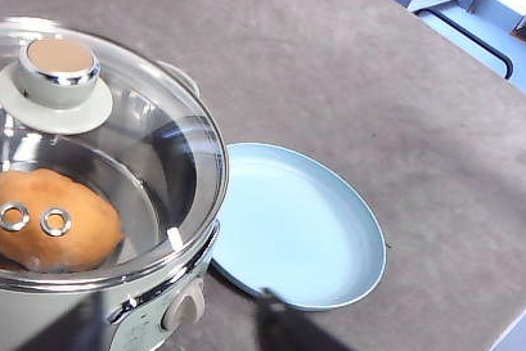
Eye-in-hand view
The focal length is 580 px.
Input: my fingertips and the potato @ (x=48, y=221), less than 460 millimetres apart?
Options: No | Yes
Output: Yes
